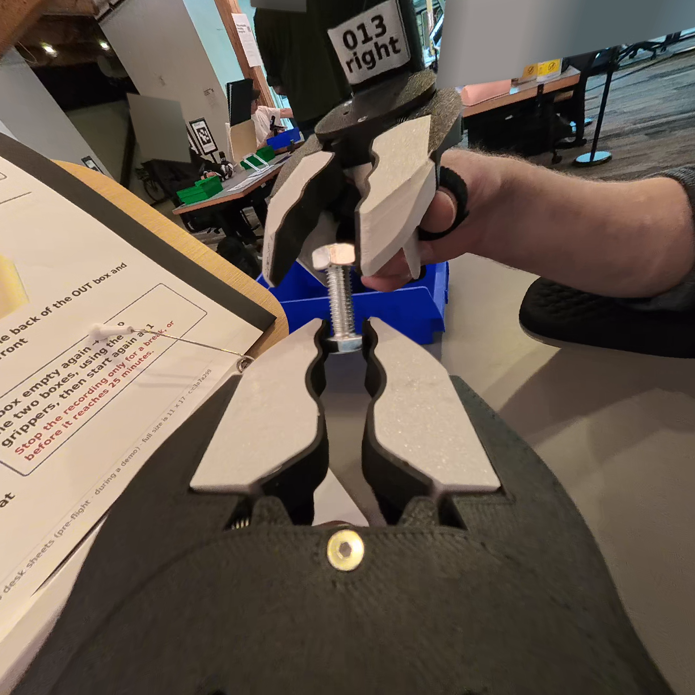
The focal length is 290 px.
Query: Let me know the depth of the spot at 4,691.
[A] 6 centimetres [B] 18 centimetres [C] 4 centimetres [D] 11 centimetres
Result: D
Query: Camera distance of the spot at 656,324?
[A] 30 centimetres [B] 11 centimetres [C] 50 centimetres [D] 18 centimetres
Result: A
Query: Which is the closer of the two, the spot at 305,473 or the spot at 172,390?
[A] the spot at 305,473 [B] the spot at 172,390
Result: A
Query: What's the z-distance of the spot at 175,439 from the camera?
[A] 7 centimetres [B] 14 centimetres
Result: A
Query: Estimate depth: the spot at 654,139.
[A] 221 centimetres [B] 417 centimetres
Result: A
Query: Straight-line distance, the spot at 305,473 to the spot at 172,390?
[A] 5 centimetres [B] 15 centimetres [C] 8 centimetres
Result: B
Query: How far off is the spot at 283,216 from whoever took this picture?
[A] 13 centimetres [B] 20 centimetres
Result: A
